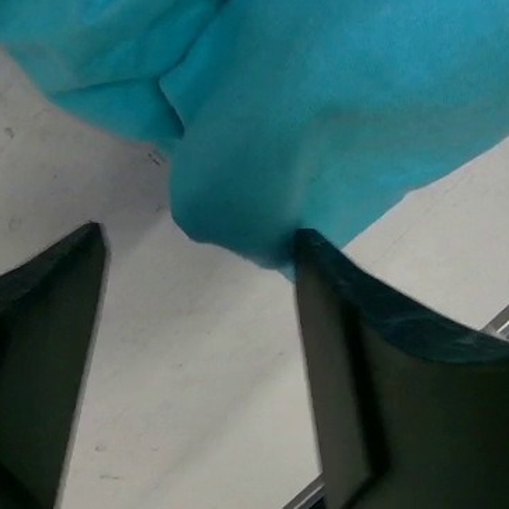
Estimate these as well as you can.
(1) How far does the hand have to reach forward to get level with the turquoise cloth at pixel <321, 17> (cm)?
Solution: 1.3
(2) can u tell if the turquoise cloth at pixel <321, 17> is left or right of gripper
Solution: right
